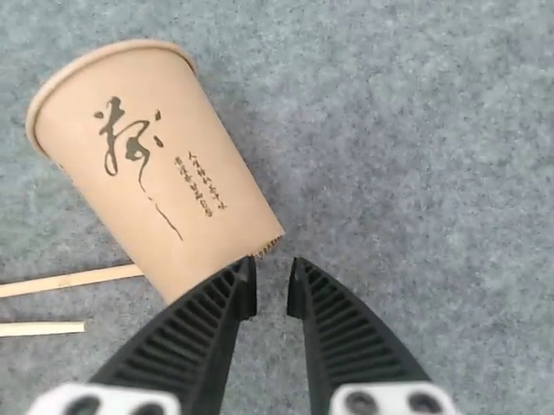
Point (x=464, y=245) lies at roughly 7.1 inches from the camera.
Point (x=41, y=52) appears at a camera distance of 8.7 inches.
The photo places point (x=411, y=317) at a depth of 6.8 inches.
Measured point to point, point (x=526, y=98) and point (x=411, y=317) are 5.1 inches apart.
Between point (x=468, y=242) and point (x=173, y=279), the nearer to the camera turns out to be point (x=173, y=279).
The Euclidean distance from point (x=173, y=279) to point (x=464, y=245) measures 5.1 inches.
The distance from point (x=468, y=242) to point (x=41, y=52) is 9.7 inches.
